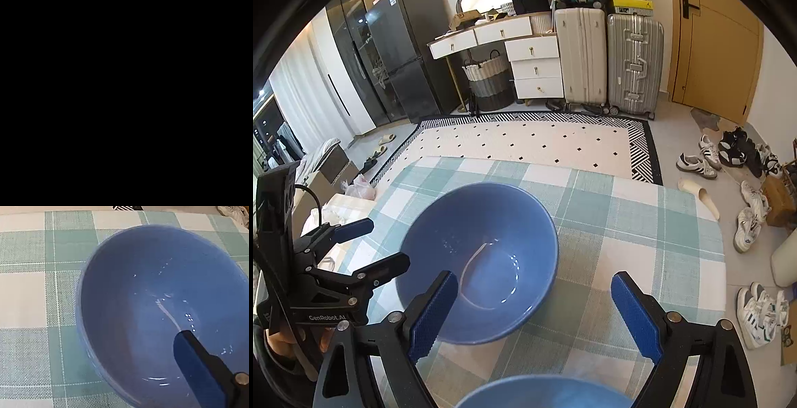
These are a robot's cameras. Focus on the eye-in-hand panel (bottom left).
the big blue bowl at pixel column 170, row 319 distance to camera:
26 cm
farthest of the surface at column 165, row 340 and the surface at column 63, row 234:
the surface at column 63, row 234
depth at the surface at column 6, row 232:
29 cm
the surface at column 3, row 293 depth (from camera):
24 cm
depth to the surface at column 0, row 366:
20 cm
